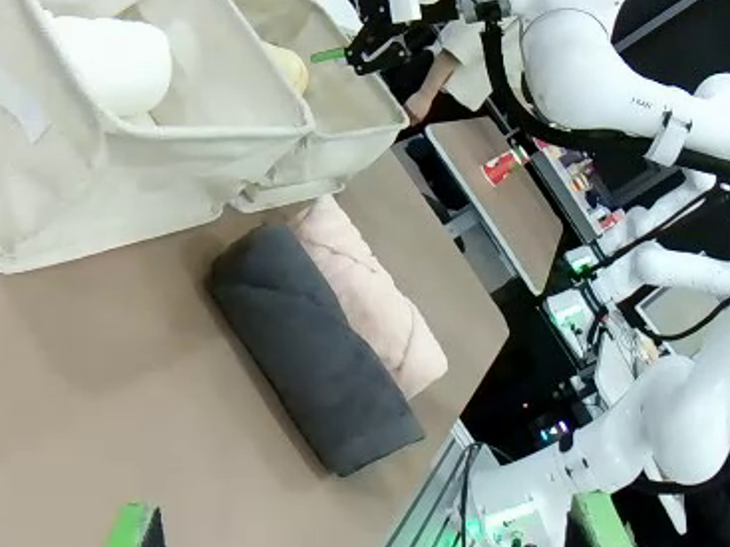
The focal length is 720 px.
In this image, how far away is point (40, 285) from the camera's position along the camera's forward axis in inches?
17.42

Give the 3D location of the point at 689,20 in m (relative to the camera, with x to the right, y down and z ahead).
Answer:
(1.984, -1.573, 3.952)

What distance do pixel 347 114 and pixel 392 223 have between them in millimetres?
179

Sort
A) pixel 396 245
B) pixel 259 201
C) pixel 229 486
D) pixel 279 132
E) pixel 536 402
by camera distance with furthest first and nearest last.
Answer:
pixel 536 402, pixel 396 245, pixel 259 201, pixel 279 132, pixel 229 486

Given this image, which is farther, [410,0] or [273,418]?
[410,0]

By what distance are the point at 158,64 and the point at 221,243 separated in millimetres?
170

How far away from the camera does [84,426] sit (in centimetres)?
40.9

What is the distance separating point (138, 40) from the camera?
0.549m

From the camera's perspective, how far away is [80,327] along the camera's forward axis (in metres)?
0.450

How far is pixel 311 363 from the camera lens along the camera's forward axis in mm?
549

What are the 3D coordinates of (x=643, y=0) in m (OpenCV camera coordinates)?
(1.723, -1.710, 4.051)

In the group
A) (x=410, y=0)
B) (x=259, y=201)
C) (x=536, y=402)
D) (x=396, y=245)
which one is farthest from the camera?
(x=536, y=402)

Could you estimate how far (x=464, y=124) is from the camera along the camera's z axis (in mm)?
2661

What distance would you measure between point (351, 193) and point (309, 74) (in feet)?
0.547

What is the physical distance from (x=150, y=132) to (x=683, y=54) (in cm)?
436.6

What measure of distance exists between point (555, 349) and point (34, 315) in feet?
5.948

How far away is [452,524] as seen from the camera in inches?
39.14

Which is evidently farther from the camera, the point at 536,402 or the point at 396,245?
the point at 536,402

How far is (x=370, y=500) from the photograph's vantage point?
602mm

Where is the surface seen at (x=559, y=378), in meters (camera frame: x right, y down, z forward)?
(0.574, 0.305, 2.052)

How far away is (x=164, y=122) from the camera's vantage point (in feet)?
2.140

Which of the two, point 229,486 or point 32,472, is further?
point 229,486

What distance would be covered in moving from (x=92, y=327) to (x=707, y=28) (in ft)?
14.466
